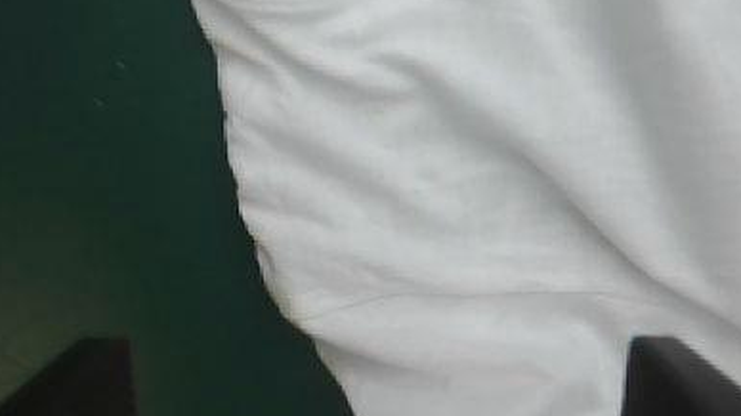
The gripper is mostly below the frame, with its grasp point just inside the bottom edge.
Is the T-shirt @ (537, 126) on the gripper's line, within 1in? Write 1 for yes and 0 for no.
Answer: 0
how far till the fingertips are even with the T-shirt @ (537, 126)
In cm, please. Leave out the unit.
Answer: 17
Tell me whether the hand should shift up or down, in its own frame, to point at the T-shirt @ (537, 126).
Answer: down
